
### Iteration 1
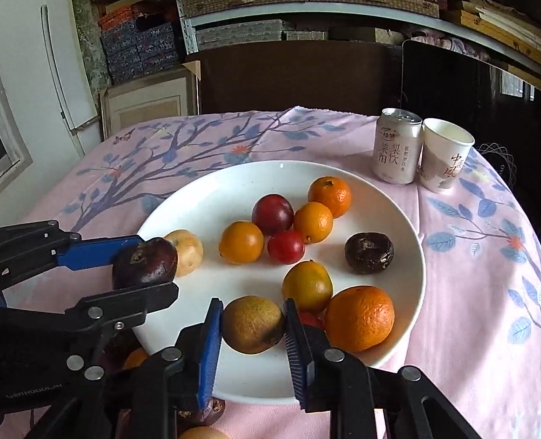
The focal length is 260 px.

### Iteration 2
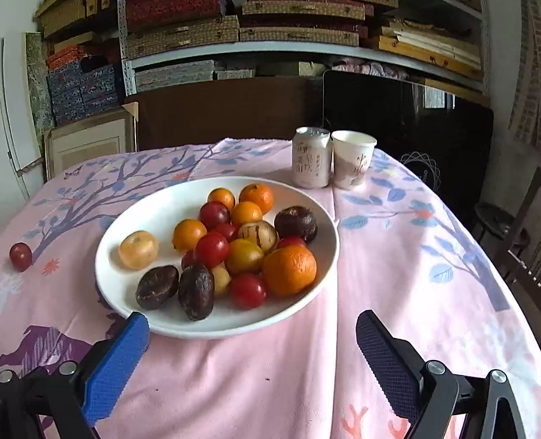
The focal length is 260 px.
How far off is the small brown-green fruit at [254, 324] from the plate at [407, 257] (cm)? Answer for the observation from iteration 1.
Best guess: 15.2 centimetres.
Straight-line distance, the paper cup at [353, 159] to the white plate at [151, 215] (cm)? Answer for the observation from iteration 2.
Just about 29.9 centimetres.
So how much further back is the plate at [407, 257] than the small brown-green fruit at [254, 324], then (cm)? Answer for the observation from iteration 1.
Roughly 9.0 centimetres farther from the camera.
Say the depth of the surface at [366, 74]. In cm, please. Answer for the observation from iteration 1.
About 86.8 centimetres from the camera.
